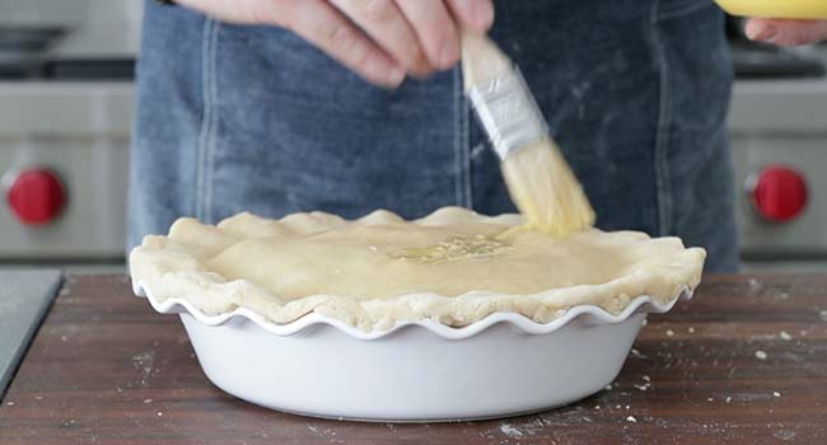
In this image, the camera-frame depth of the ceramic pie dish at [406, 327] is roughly 1.010 m.
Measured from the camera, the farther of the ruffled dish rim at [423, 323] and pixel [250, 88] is pixel [250, 88].
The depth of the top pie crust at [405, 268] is 1.072 m.
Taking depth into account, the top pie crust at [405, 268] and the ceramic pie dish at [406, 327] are 0.067 m apart.
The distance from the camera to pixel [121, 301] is 1.247 m.
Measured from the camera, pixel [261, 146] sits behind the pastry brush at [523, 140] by 0.320 m.
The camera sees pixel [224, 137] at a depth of 1.441 m.
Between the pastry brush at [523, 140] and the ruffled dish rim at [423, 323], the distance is 0.146 m.
